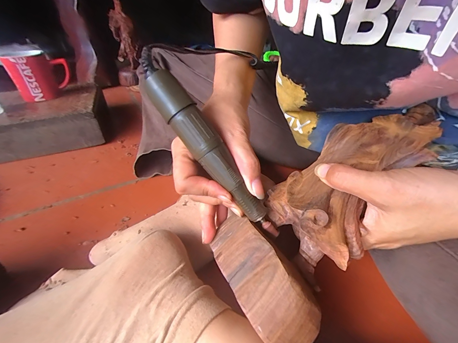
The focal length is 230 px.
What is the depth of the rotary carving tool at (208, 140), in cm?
19.1
